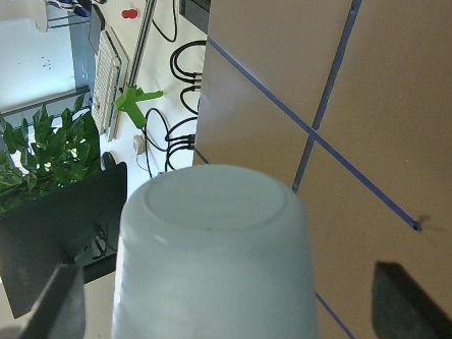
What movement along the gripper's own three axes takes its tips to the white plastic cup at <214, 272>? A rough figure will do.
left by 5 mm, up by 14 mm, back by 26 mm
